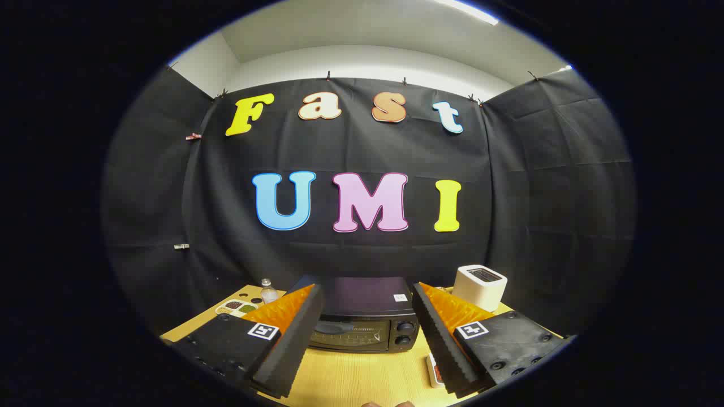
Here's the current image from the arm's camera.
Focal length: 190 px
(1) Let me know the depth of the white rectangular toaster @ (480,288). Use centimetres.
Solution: 45.8 cm
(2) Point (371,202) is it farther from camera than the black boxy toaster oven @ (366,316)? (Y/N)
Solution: Y
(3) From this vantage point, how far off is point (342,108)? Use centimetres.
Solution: 88.6 cm
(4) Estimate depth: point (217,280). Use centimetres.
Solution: 71.5 cm
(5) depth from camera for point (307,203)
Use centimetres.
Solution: 85.4 cm
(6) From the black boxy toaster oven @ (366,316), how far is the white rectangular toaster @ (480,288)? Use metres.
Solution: 0.384 m
